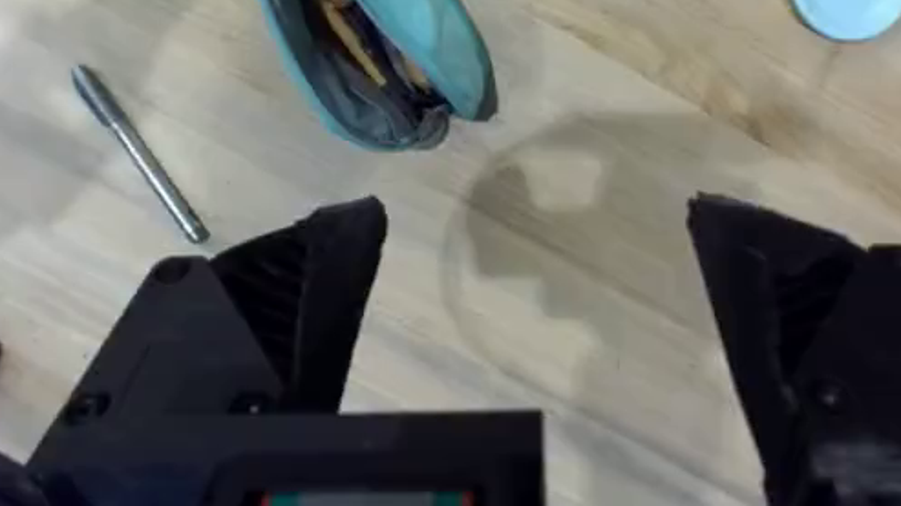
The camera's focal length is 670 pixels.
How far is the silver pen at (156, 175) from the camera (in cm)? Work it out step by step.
Real span ≈ 14.3 cm
Edges: (75, 68), (205, 240)
Span in the image = √((205 − 75)² + (240 − 68)²) = 216 px
Depth = focal length × real span / span in the image = 670 × 14.3 / 216 = 44.4 cm
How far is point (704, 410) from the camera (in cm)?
46.6
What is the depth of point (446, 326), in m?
0.464
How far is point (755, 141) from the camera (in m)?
0.456
